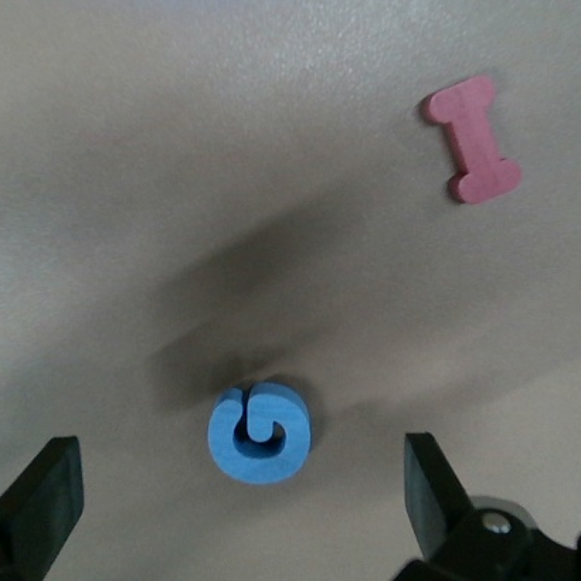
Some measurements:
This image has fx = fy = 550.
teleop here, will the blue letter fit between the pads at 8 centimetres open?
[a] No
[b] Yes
b

